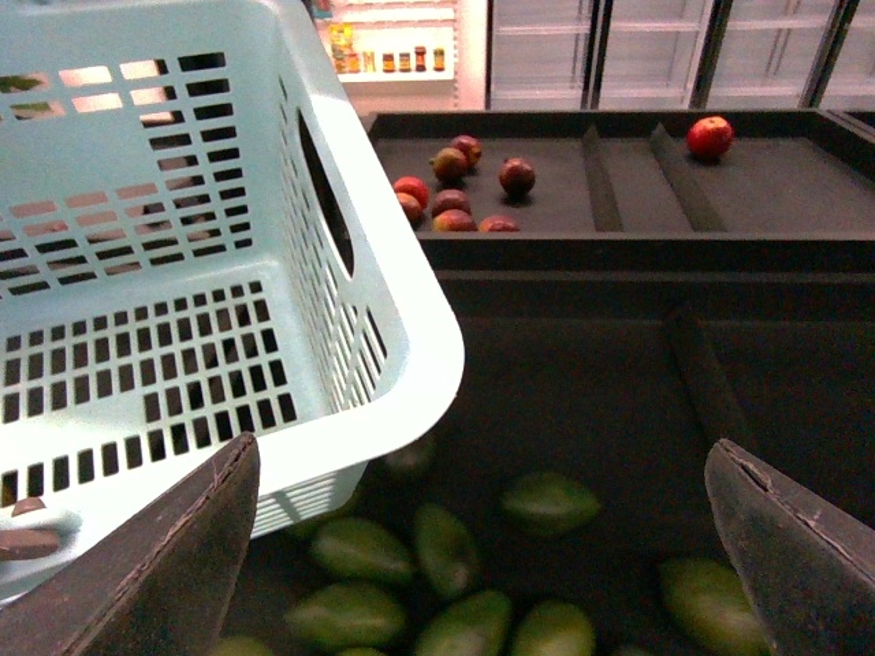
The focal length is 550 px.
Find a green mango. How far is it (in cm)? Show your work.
Position in the image: (548, 503)
Opposite edges: (521, 477), (573, 528)
Span in the image = √((573 - 521)² + (528 - 477)²) = 73 px
True span ≈ 6.3 cm
Depth = focal length · true span / span in the image = 550 · 6.3 / 73 = 47.5 cm
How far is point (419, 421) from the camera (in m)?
0.161
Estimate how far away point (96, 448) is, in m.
0.338
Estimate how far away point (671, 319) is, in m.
0.755
